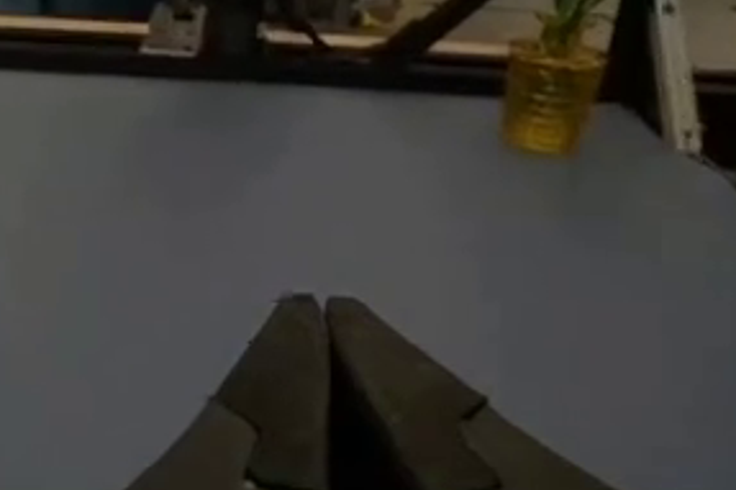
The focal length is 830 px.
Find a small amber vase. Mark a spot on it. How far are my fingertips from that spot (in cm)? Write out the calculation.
Where the fingertips would meet: pixel (334, 342), depth ≈ 11.0 cm
Small amber vase: pixel (555, 101), depth ≈ 64.2 cm
Forward = object depth − fingertip depth = 64.2 − 11.0 = 53.2 cm
Right of the fingertips ≈ 22.1 cm
Down from the fingertips ≈ -9.3 cm
Total distance = √(forward² + right² + down²) = √(53.2² + 22.1² + (-9.3)²) = 58.4 cm
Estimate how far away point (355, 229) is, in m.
0.51
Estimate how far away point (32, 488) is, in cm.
30.8
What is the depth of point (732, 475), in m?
0.34
